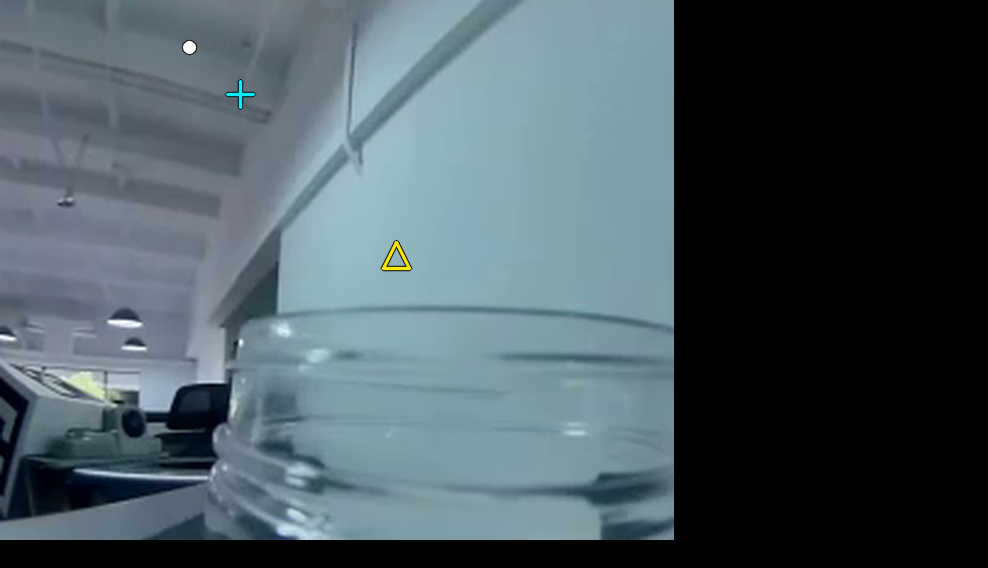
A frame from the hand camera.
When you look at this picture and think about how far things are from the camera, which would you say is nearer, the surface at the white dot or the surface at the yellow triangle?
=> the surface at the yellow triangle
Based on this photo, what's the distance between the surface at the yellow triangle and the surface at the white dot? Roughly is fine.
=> around 2.6 m
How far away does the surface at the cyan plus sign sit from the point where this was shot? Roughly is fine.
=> around 2.9 m
